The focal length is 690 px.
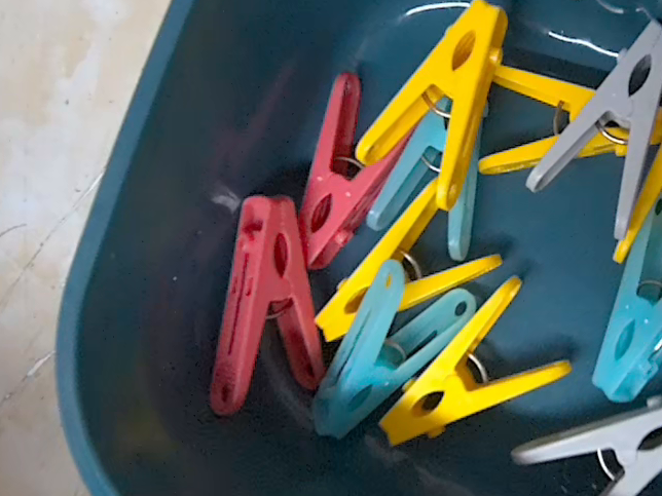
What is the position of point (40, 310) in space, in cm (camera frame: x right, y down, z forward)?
(-9.0, 1.8, 28.0)

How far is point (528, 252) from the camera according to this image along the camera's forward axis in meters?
0.206

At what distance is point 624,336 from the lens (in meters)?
0.185

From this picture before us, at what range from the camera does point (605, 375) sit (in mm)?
185

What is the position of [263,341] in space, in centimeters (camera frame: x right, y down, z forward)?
(-1.7, 2.6, 23.1)

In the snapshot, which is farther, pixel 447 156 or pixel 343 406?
pixel 343 406

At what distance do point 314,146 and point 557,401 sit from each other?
0.351 ft

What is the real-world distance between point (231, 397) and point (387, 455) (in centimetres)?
4.7

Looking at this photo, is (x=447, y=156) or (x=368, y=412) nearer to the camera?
(x=447, y=156)

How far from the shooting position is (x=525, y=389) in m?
0.196

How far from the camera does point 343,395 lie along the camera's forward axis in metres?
0.214

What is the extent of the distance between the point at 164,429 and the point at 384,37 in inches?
4.77

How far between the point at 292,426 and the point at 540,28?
13.6cm

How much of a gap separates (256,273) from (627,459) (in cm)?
11.6

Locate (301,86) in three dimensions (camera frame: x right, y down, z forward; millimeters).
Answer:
(-7, -47, 225)

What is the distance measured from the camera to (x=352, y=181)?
0.221 metres

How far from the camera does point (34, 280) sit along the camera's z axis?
282mm

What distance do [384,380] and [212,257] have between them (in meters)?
0.059

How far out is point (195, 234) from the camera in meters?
0.212

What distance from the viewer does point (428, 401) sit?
0.706 feet
